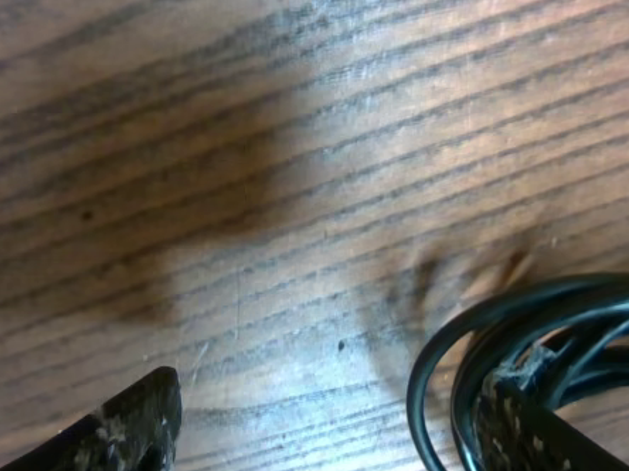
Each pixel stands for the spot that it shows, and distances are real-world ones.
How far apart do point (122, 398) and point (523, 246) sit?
0.328ft

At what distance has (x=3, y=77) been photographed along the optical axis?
0.300 feet

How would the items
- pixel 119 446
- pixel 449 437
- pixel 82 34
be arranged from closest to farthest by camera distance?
pixel 119 446 < pixel 82 34 < pixel 449 437

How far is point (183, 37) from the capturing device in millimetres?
94

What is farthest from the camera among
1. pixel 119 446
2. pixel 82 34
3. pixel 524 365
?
pixel 524 365

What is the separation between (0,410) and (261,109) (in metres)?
0.094

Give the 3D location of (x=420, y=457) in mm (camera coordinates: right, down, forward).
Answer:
(32, 67, 136)

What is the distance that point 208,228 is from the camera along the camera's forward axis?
10.6 cm

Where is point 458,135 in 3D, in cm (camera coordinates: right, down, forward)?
(3.4, -2.4, 10.8)

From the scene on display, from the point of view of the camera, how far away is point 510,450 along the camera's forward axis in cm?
7.7

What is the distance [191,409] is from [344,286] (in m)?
0.051

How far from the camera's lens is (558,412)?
139mm

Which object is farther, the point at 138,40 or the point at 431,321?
the point at 431,321

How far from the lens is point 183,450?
0.123 m

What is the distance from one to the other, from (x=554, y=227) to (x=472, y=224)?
2.4cm

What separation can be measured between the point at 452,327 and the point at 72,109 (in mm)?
101

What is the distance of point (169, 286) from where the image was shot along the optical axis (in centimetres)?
10.9

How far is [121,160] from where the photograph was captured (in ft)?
0.325

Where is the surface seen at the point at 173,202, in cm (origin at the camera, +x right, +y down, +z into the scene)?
(-3.1, -0.7, 10.3)

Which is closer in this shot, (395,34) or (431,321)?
(395,34)

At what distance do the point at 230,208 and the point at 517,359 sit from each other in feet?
0.264

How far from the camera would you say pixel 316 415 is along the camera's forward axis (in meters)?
0.126

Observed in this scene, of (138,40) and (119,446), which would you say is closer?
(119,446)
